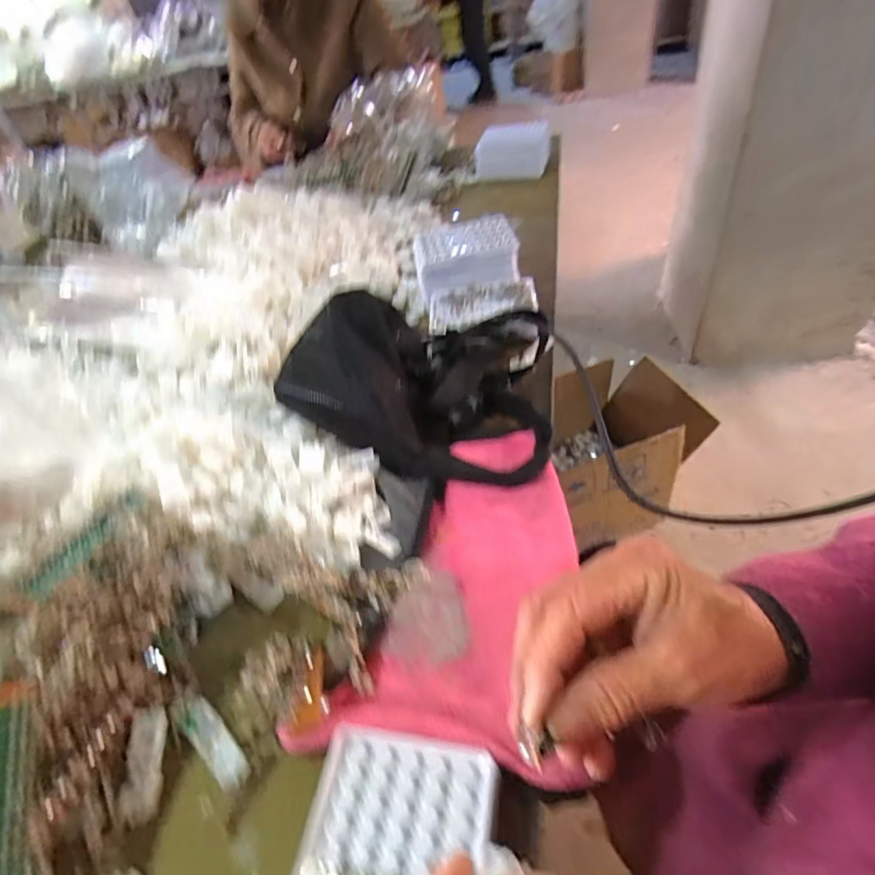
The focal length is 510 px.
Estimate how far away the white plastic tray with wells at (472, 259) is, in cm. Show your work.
Opposite edges: (415, 269), (519, 242)
Actual size ≈ 14.3 cm
Apparent size = √((519 − 415)² + (269 − 242)²) = 107 px
Distance = focal length × actual size / apparent size = 510 × 14.3 / 107 = 68.2 cm
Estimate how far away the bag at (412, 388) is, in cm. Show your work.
Opposite edges: (273, 387), (549, 422)
Actual size ≈ 27.1 cm
Apparent size = √((549 − 273)² + (422 − 387)²) = 278 px
Distance = focal length × actual size / apparent size = 510 × 27.1 / 278 = 49.7 cm
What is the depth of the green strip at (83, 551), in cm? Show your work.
Opposite edges: (27, 594), (141, 493)
Actual size ≈ 10.7 cm
Apparent size = √((141 − 27)² + (594 − 493)²) = 152 px
Distance = focal length × actual size / apparent size = 510 × 10.7 / 152 = 35.9 cm
